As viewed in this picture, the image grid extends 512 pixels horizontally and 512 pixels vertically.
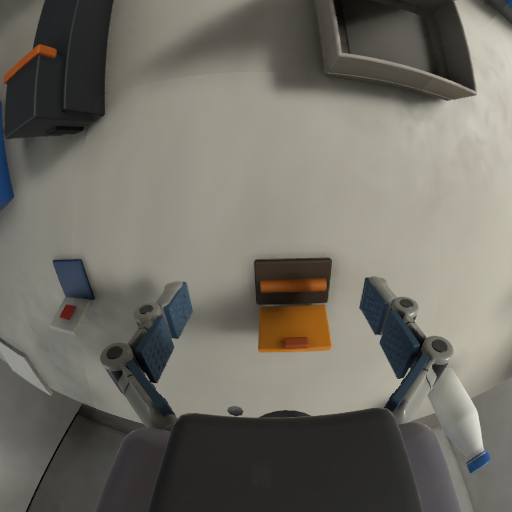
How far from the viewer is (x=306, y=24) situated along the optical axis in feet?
0.35

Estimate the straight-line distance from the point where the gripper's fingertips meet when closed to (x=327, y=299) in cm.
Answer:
6.8

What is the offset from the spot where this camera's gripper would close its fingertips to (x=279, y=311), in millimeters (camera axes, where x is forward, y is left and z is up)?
(43, -6, -20)

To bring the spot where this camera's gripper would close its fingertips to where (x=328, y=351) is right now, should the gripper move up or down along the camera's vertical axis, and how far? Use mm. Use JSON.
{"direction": "down", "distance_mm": 73}

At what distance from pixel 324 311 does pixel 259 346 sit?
58 millimetres

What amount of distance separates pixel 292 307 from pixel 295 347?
0.04 meters

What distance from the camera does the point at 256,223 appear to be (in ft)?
0.56

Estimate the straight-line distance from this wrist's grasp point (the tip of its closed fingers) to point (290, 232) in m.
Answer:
0.05

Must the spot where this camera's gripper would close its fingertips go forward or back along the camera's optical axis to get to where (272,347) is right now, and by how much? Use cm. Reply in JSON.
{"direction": "forward", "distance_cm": 2.1}

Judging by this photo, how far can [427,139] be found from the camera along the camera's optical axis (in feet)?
0.43

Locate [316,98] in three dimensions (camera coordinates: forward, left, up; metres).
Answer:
(0.131, -0.041, 0.107)

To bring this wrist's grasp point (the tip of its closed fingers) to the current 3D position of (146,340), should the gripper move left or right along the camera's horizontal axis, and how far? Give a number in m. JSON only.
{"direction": "left", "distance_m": 0.059}

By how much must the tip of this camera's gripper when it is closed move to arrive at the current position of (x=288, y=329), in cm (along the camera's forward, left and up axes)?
(3.1, -1.2, -3.1)

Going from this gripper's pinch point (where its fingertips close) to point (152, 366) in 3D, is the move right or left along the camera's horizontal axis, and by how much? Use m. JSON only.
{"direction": "left", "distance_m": 0.057}

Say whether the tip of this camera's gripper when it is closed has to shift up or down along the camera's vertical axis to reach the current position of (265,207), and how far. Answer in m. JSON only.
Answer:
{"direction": "up", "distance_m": 0.058}

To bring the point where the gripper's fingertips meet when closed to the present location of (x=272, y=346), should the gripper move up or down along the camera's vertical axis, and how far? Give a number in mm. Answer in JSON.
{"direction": "down", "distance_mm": 41}

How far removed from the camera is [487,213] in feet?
0.48

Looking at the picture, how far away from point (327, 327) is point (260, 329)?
0.167 feet

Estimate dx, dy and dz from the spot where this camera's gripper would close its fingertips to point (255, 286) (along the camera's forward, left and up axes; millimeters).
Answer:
(47, 12, 0)

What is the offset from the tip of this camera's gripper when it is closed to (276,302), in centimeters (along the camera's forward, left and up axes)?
(5.1, -0.5, -1.4)
